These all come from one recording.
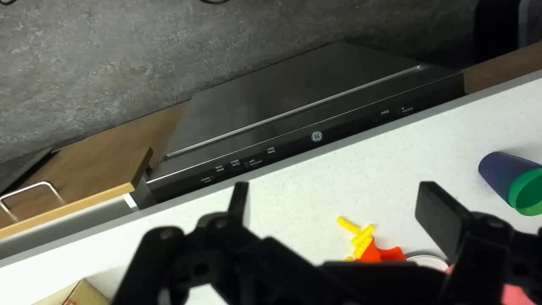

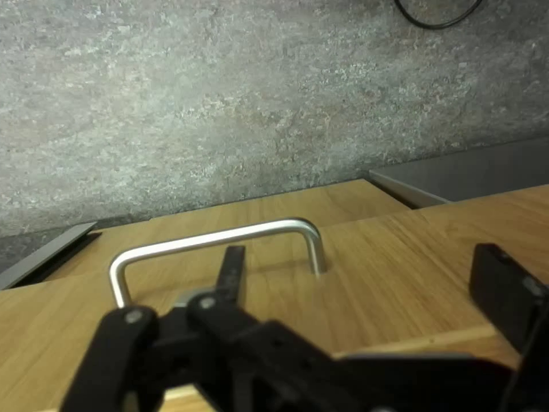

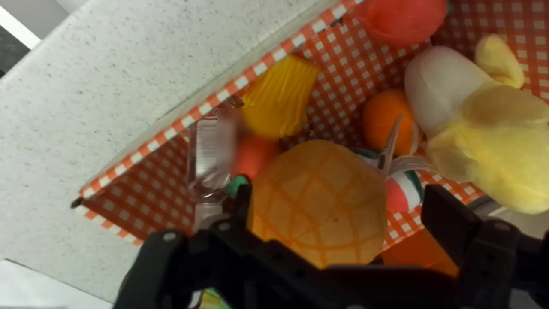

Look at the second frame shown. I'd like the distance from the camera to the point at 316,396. 7.5 cm
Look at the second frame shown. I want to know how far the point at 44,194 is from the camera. 93.4 cm
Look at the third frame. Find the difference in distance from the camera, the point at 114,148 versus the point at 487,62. 4.3 cm
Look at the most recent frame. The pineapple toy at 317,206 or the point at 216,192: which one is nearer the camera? The pineapple toy at 317,206
